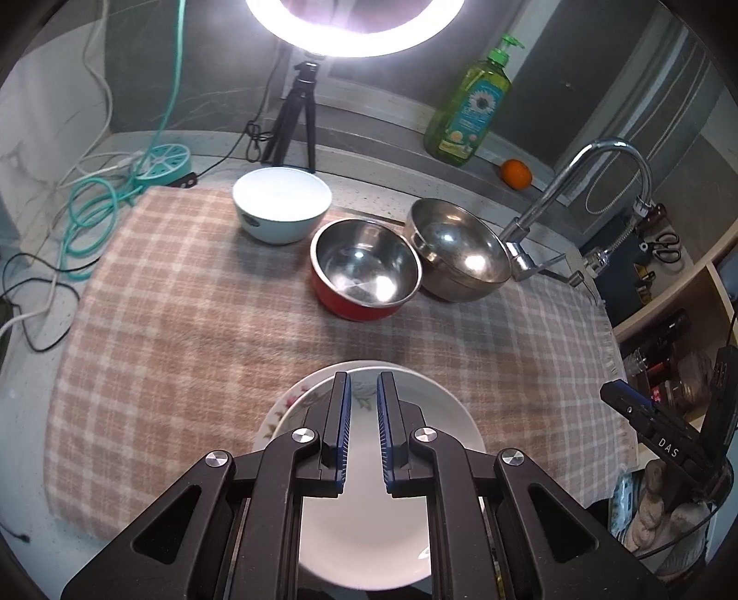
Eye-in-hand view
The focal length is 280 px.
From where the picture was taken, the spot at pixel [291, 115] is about 13 in away.
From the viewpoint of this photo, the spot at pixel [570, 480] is 11 in away.
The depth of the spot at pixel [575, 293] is 20 in.
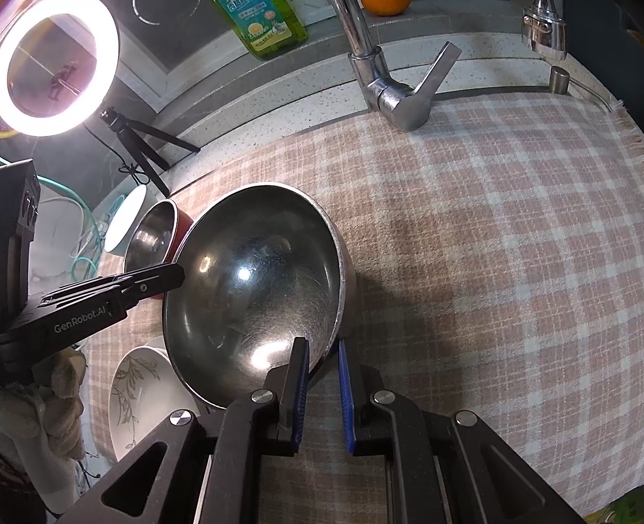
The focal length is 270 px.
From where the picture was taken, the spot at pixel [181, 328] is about 7 in away.
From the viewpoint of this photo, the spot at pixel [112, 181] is 19 in away.
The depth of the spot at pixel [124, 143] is 13 in.
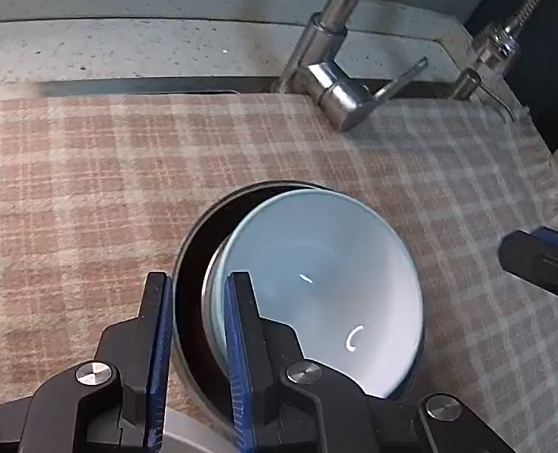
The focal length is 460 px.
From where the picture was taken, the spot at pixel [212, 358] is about 8 in away.
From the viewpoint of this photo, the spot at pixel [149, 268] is 11 in away.
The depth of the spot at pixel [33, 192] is 11 in.
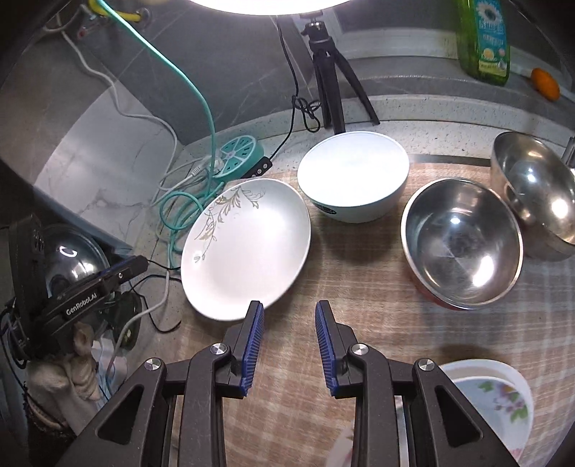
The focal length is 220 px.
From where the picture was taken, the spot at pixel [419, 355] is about 6 in away.
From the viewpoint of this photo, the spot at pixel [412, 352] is 6 in away.
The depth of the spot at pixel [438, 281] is 6 in.
